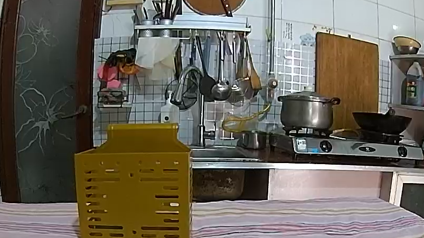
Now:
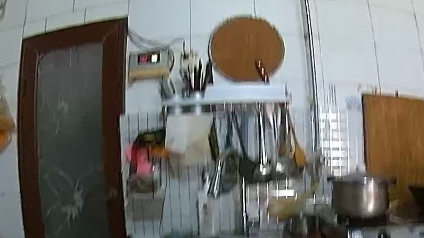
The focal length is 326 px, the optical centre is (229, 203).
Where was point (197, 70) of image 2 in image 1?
[168, 1]
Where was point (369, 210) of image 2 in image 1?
[313, 123]
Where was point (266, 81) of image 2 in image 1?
[229, 14]
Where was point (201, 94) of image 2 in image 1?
[171, 21]
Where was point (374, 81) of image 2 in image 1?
[329, 24]
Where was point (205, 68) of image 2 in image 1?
[176, 0]
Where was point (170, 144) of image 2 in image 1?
[139, 61]
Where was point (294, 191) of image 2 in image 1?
[248, 110]
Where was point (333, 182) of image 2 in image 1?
[283, 99]
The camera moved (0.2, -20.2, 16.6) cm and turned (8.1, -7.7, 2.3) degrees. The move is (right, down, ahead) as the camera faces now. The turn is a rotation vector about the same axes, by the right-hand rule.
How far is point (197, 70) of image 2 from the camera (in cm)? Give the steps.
Match in image 1: (168, 1)
Lens distortion: too large to triangulate
Depth ≈ 146.0 cm
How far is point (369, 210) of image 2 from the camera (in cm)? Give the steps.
Match in image 1: (313, 123)
Lens distortion: too large to triangulate
Depth ≈ 118.6 cm
